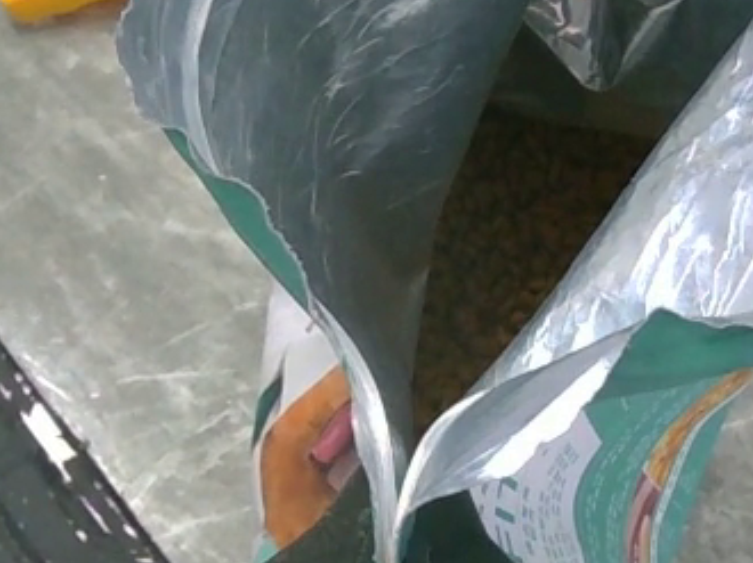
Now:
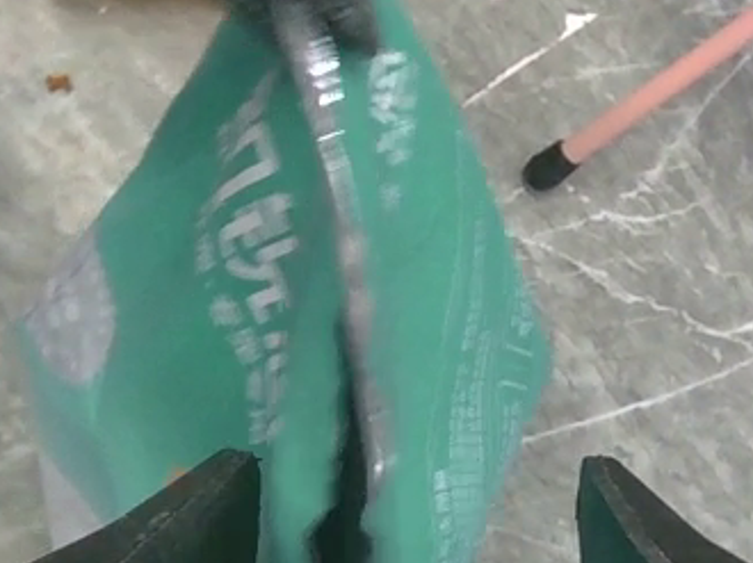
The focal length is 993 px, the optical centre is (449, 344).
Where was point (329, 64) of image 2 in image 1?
moved
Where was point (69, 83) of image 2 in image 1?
hidden
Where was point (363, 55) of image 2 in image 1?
moved
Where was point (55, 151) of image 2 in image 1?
hidden
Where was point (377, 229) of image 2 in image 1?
moved
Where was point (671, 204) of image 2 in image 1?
out of view
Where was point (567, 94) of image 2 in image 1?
out of view
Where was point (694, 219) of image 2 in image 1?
out of view
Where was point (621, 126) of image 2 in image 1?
out of view
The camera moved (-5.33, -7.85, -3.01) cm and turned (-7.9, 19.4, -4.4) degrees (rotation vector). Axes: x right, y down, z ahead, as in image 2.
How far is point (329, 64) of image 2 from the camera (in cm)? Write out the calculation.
In image 1: it moved, so can't triangulate
Estimated depth ≈ 12.7 cm
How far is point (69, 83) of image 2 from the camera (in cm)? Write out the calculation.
In image 1: hidden, so can't triangulate
Estimated depth ≈ 43.8 cm
